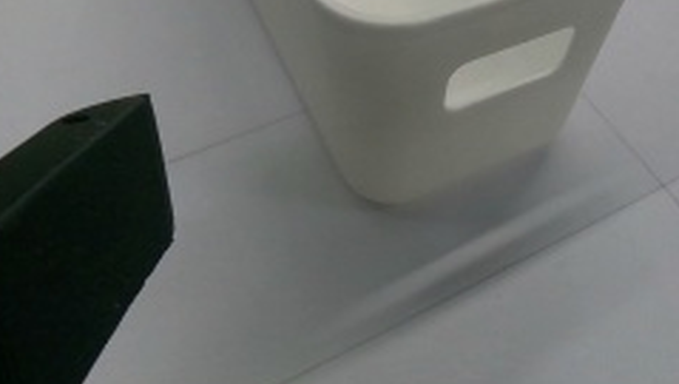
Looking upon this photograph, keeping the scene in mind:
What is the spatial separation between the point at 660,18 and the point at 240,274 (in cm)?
21.0

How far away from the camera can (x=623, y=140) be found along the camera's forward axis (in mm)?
225

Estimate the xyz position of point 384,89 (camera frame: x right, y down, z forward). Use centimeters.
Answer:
(1.2, -2.6, 15.6)

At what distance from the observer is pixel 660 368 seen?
180mm

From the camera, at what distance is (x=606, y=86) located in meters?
0.24

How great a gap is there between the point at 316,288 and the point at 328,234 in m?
0.02

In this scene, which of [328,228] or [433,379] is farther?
[328,228]

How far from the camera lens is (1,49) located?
270 millimetres

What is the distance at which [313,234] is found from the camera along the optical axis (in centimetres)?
21.4

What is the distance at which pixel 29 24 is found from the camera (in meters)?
0.28

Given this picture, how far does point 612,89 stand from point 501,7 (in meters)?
0.12

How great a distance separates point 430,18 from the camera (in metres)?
0.13

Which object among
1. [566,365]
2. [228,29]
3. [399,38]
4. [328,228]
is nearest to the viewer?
[399,38]

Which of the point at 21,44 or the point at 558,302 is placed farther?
the point at 21,44

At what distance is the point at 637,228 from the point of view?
0.674 ft

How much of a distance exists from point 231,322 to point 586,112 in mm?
153

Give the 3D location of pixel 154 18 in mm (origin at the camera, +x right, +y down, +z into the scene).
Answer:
(-78, -75, 275)

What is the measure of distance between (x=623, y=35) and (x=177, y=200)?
0.640 feet

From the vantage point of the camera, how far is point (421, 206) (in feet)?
0.71

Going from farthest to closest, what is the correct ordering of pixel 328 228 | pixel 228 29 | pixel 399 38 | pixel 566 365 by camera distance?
pixel 228 29
pixel 328 228
pixel 566 365
pixel 399 38

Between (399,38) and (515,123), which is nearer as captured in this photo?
(399,38)

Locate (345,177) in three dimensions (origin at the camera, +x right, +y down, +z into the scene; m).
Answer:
(0.003, -0.005, 0.225)

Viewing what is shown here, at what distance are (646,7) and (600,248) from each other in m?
0.13
